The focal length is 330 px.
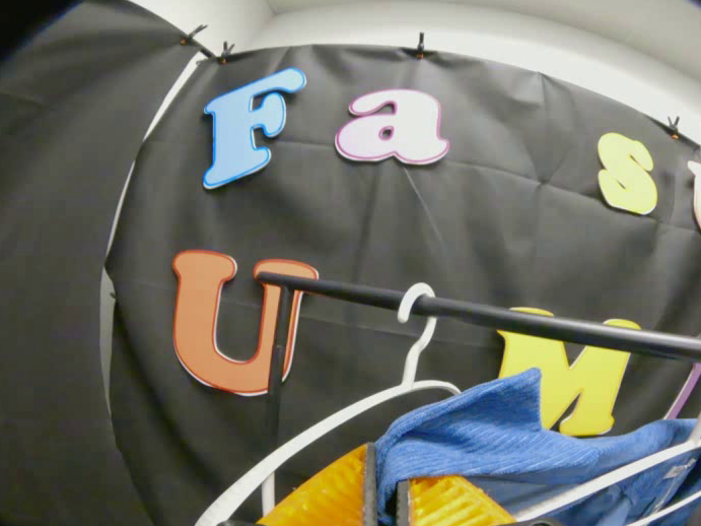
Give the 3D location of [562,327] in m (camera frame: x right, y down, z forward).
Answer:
(0.129, 0.042, 0.164)

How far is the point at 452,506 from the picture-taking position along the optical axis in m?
0.070

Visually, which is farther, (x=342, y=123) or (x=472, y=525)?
(x=342, y=123)

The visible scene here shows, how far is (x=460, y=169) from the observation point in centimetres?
56.8

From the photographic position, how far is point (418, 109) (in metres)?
0.600

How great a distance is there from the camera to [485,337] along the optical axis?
1.674 ft

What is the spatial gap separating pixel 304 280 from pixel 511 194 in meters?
0.454

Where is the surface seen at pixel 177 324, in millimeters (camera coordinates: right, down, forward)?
(-339, 121, 553)

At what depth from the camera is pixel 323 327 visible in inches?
21.27

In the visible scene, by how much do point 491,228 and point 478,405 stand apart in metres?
0.496

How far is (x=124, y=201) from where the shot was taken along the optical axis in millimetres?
601

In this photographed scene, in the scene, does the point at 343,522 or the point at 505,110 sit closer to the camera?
the point at 343,522

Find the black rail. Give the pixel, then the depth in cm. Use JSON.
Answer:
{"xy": [552, 323], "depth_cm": 16.9}

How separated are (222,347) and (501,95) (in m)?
0.845

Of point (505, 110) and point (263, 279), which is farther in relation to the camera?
point (505, 110)

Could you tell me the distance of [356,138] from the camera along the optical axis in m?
0.594

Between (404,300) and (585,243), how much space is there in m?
0.522

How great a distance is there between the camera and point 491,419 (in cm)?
11.6
